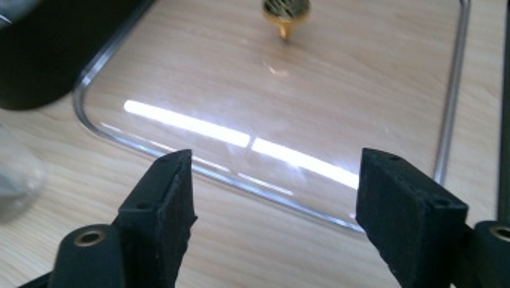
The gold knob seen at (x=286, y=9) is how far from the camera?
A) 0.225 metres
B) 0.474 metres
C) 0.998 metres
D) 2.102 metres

A) 0.225 metres

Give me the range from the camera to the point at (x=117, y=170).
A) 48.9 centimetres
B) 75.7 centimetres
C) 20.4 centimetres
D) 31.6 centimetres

C) 20.4 centimetres

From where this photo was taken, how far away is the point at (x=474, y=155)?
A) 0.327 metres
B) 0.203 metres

B) 0.203 metres

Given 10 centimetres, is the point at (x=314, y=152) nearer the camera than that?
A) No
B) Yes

A) No

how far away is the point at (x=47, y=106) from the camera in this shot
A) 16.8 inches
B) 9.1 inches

B) 9.1 inches

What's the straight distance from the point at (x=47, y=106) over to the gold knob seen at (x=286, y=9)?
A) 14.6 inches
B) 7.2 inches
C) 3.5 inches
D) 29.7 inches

B) 7.2 inches

